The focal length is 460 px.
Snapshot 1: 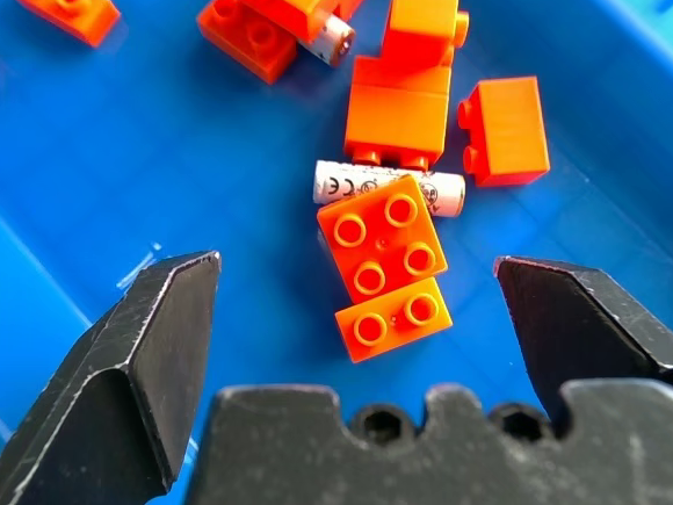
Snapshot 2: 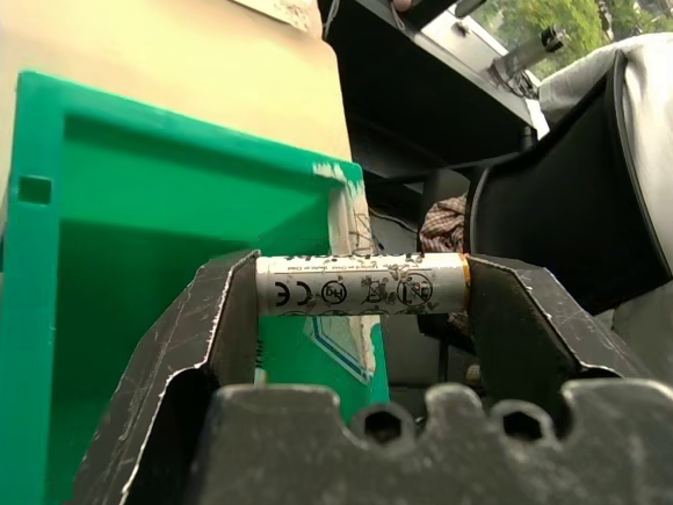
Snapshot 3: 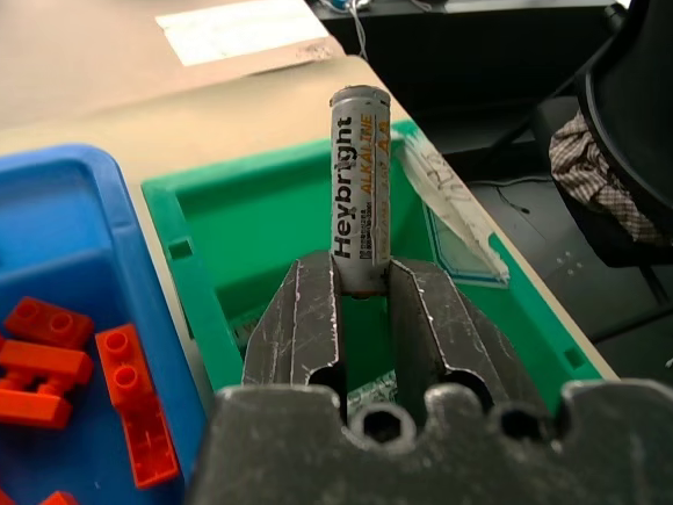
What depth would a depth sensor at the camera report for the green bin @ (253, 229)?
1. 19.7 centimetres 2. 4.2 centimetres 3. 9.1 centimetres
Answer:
1
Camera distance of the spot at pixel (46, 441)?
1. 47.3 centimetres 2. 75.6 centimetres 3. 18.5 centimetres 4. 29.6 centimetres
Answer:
3
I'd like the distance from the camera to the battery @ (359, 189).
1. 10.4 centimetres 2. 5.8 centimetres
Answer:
1
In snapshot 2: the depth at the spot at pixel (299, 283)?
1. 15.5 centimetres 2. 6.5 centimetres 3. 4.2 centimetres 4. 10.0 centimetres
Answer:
4
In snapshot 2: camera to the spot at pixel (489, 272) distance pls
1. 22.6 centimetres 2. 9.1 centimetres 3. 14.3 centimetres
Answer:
2
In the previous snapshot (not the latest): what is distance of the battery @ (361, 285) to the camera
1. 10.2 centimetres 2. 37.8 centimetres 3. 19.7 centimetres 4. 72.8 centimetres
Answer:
1
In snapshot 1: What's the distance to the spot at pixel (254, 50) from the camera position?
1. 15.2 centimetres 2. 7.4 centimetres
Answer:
1
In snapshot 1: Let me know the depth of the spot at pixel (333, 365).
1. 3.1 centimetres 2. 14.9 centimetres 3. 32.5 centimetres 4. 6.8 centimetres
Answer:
2
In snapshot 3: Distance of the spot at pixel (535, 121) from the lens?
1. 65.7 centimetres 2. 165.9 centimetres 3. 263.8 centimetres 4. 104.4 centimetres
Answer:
4
